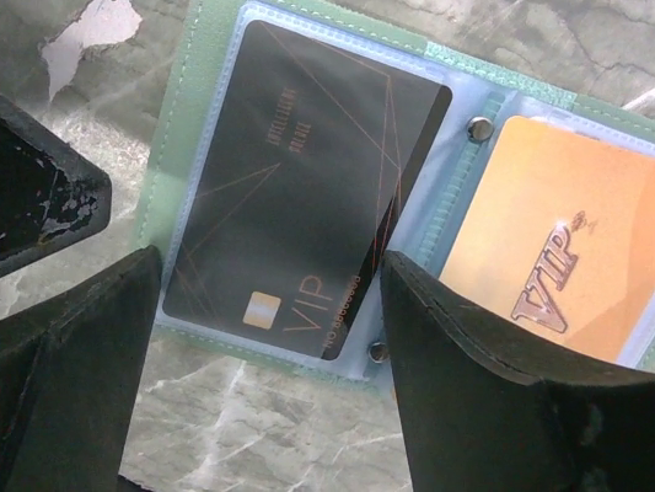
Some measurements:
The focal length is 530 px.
Relative to where the hand is now, is the gold card located at [585, 208] left or right? Return JSON.
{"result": "right"}
how far forward must the claw go to be level with the dark card located at [328, 122]
Measure in millimeters. Return JSON.
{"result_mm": 25}
In the photo, does the dark card located at [328, 122] appear to the left of the hand? Return JSON.
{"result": false}
Measure the gap from the fingertips to the card holder located at [235, 0]. Measure in millimeters. Return JSON.
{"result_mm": 70}
Depth reading at the gold card located at [585, 208]? Measure in millimeters. Return JSON.
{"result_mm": 148}
